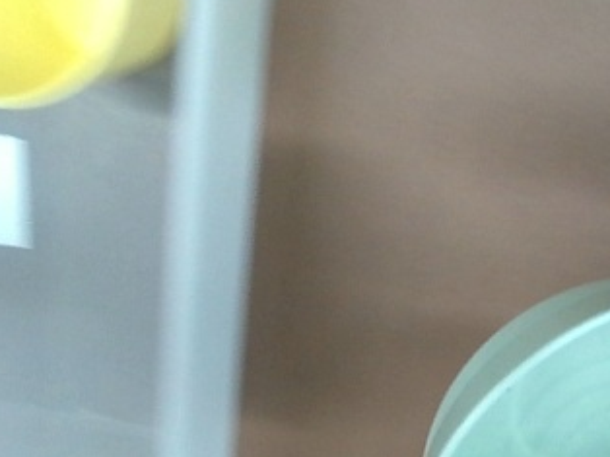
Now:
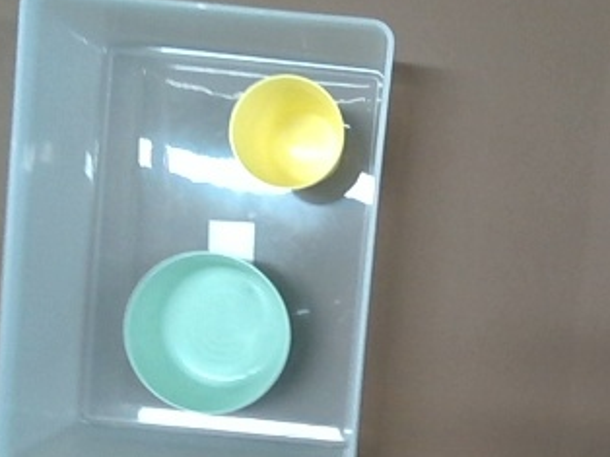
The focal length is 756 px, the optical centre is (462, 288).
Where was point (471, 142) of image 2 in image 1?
[454, 0]
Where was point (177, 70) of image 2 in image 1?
out of view
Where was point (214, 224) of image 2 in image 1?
out of view
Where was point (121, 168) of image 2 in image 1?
out of view
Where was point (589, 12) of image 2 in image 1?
out of view
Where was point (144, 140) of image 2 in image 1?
out of view
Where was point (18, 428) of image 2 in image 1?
out of view
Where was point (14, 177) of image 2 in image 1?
out of view
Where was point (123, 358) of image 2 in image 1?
out of view
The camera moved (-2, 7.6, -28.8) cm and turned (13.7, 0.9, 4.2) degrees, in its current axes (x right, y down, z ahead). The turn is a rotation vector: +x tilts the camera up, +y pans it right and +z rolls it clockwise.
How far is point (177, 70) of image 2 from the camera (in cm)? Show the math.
Same point in image 1: out of view, so can't triangulate
Depth ~ 58.1 cm
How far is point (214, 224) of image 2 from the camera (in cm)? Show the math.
Same point in image 1: out of view, so can't triangulate
Depth ~ 59.0 cm
